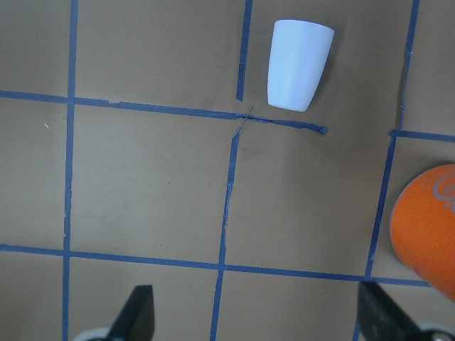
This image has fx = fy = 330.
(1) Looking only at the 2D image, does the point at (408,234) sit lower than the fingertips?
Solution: no
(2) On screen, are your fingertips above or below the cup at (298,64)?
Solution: below
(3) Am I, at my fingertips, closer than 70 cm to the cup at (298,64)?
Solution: yes
